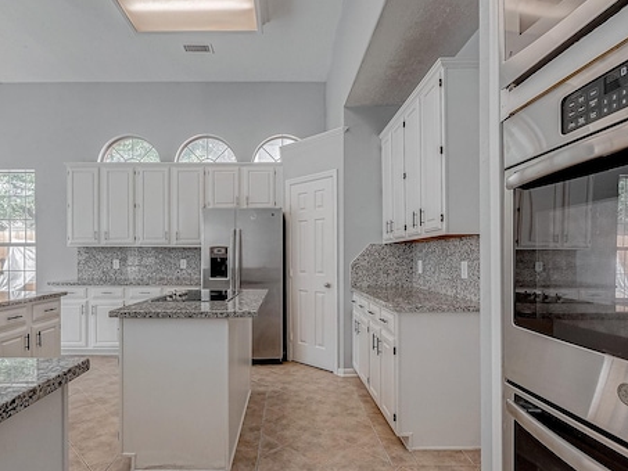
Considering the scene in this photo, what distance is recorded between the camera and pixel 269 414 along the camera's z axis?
288cm

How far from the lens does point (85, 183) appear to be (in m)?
4.80

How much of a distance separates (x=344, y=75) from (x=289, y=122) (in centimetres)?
169

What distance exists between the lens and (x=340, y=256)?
4.02m

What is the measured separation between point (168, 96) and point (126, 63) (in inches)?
26.5

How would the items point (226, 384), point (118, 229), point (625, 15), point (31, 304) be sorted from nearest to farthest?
point (625, 15), point (226, 384), point (31, 304), point (118, 229)

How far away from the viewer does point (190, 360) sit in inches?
80.8

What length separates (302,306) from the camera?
4410 millimetres

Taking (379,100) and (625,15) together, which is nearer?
(625,15)

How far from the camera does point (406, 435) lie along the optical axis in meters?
2.39

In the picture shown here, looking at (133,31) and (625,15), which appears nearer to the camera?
(625,15)

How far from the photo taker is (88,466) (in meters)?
2.09

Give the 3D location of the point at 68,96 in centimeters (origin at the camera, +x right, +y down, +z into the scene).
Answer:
(-350, -197, 528)

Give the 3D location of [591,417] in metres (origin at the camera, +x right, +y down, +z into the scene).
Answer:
(0.48, 0.32, 0.70)

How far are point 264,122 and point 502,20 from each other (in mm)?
4676

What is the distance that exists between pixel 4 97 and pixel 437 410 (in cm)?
665

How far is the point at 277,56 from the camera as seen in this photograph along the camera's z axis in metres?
4.79

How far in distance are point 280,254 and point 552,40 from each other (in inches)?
148

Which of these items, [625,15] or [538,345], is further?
[538,345]

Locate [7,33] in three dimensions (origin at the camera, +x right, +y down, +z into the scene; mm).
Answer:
(-3455, -2261, 4171)

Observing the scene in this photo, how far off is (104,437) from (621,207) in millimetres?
3013

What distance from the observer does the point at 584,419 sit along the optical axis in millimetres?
715

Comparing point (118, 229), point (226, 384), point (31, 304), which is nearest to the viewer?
point (226, 384)
